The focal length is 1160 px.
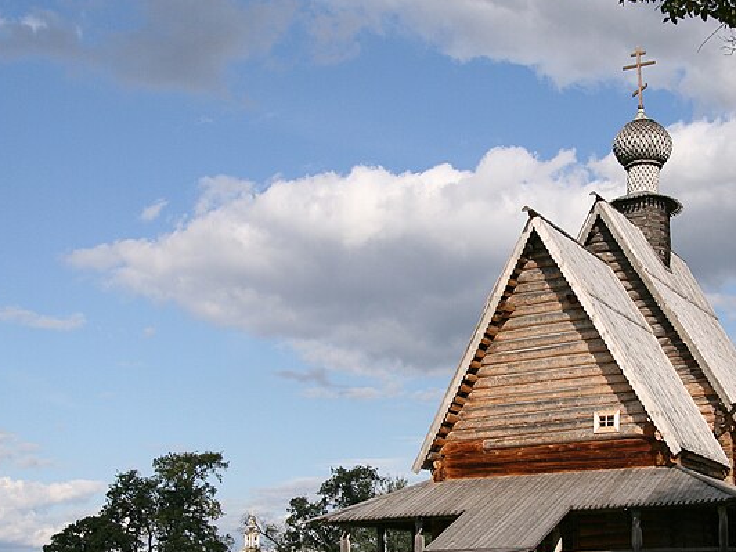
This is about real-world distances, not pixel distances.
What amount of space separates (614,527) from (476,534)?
15.4 ft

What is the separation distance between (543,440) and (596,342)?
2.81 metres

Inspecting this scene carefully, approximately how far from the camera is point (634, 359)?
28293 millimetres

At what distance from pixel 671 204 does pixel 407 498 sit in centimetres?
1584

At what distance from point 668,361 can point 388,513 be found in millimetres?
10179

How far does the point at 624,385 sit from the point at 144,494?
52.1 m

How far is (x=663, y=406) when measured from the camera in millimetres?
27615

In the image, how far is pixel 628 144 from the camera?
126 feet

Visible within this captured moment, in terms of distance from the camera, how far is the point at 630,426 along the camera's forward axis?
1073 inches

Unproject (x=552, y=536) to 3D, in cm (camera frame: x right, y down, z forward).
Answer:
(427, 602, 2612)

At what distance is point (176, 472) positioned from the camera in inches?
2963

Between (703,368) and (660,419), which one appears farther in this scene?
(703,368)

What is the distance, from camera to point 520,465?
94.3 ft

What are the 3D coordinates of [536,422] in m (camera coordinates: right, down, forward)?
(4.25, 3.71, 28.75)

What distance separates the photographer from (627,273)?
34796 millimetres

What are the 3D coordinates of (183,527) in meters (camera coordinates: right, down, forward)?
(-11.57, 15.99, 73.92)

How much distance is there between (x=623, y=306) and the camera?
1254 inches

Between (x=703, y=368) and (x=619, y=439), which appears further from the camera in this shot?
(x=703, y=368)

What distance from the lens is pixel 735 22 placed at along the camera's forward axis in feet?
43.0

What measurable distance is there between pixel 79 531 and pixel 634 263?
47.0 m
